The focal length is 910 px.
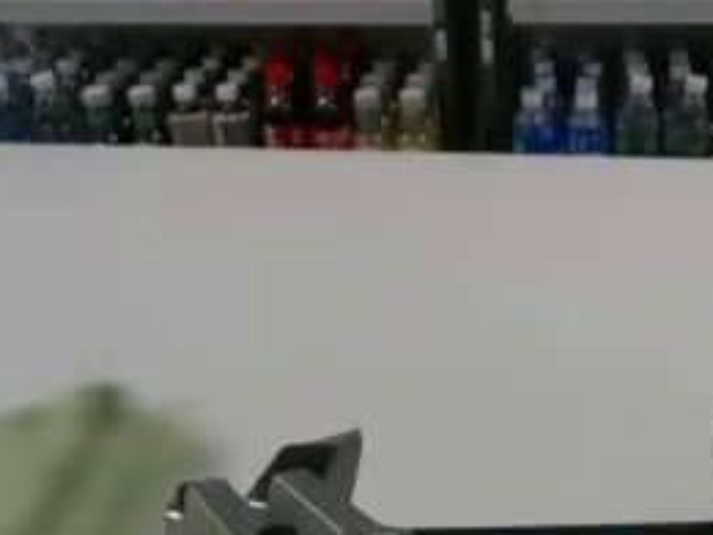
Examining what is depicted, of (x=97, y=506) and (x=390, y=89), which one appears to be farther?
(x=390, y=89)

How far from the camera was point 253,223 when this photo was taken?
0.59 metres

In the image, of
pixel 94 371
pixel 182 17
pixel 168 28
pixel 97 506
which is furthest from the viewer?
pixel 168 28

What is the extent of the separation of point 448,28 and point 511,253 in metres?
0.76

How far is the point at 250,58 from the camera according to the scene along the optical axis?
61.43 inches

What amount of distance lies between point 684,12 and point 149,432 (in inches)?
41.40

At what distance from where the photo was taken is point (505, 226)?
555 millimetres

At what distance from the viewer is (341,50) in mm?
1472

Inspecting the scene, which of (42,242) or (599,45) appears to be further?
(599,45)

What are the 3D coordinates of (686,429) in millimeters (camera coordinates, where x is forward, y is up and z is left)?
(387, -73, -148)

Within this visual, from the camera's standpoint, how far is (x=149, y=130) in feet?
4.93

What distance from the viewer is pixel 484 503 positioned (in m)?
0.37

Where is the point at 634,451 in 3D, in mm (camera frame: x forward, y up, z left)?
(380, -80, -121)

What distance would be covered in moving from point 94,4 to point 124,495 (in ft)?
3.73

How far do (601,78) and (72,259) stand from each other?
105.2 cm

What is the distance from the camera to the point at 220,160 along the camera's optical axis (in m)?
0.68

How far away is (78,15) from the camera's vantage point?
1408mm

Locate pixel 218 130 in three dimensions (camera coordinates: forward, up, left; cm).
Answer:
(146.6, 21.4, 20.8)

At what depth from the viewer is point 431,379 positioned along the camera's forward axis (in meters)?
0.44

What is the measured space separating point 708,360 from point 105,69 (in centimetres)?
136.5

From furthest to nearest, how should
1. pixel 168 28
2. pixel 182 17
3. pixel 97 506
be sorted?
pixel 168 28 > pixel 182 17 > pixel 97 506

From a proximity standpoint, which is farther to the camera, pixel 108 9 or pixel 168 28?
pixel 168 28

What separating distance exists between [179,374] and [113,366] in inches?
1.43
